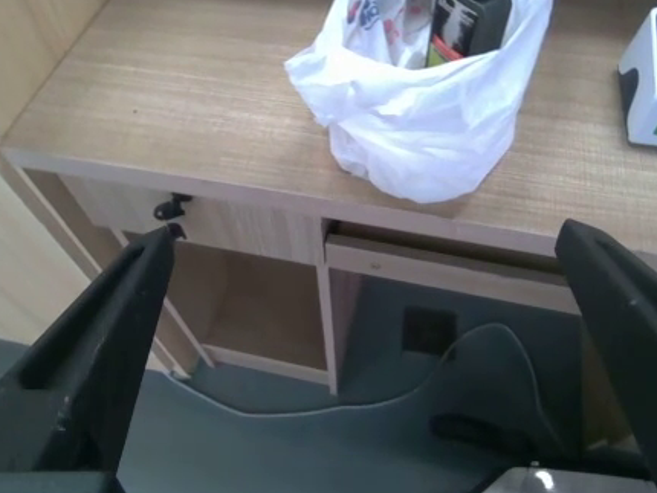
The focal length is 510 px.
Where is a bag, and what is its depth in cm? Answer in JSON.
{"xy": [423, 116], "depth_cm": 33.3}
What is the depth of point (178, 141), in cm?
46.4
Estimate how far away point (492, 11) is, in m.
0.404
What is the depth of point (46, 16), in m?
0.504
